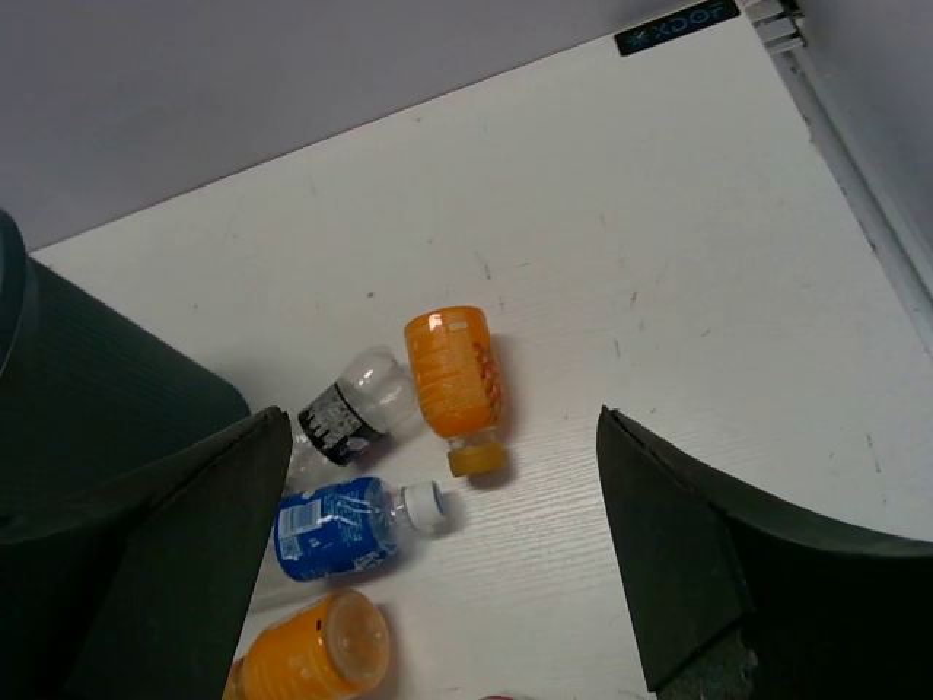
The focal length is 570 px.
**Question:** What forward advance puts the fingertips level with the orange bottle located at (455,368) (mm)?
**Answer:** Approx. 164 mm.

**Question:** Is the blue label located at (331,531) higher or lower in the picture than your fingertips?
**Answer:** Lower.

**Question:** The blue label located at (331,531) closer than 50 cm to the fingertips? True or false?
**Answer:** True

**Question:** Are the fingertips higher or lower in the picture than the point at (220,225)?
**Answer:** Lower.

